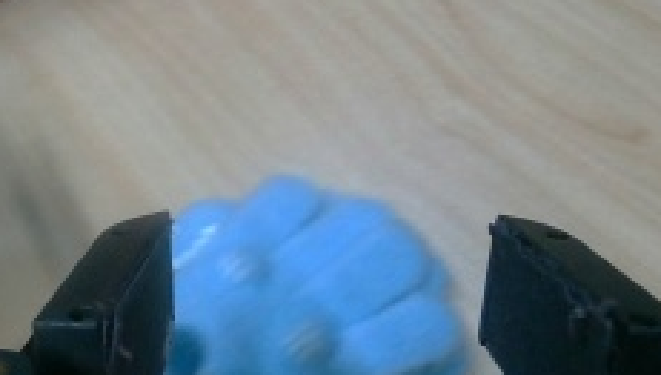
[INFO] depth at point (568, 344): 8.1 centimeters.
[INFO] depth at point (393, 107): 22.7 centimeters.
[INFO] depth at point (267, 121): 22.6 centimeters.
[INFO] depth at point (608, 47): 23.9 centimeters.
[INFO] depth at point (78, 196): 21.1 centimeters.
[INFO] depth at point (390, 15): 25.4 centimeters.
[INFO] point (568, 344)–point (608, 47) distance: 18.7 centimeters.
